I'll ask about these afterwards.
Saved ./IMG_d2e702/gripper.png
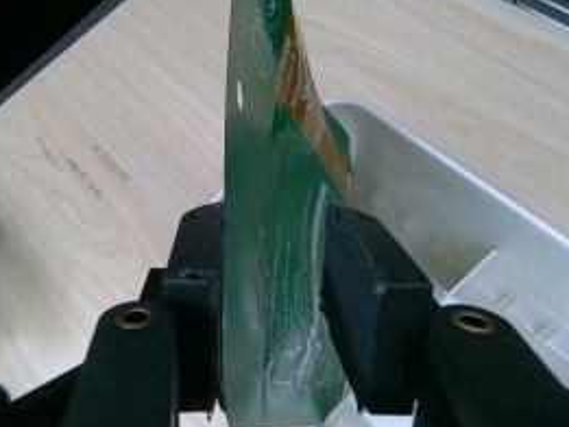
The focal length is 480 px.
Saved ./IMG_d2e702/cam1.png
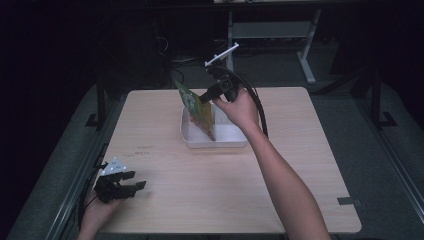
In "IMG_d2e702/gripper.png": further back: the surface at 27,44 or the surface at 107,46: surface at 27,44
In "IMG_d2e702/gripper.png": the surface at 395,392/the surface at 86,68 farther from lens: surface at 86,68
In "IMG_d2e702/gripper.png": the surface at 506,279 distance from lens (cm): 29.1
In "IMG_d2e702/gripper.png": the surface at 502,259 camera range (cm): 27.5
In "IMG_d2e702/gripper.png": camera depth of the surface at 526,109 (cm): 35.0
